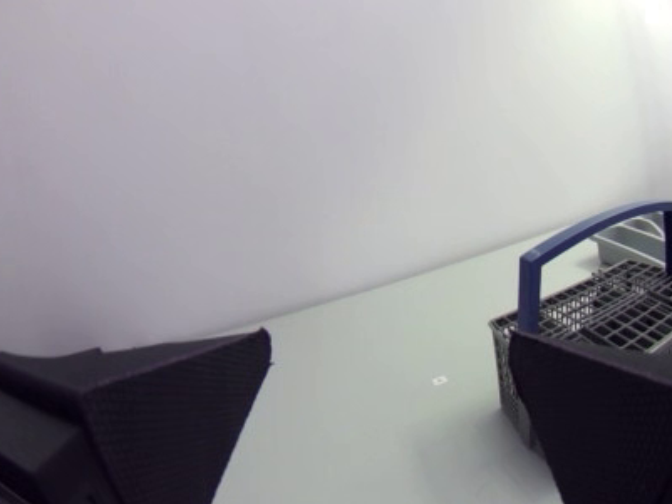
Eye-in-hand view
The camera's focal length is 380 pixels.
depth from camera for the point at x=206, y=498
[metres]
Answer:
I'd say 0.067 metres.
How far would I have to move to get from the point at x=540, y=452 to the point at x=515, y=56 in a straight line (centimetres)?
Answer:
approx 84.4 centimetres
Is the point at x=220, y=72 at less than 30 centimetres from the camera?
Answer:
No.
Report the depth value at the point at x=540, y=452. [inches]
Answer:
11.6 inches from the camera.
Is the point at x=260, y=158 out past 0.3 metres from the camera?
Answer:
Yes.
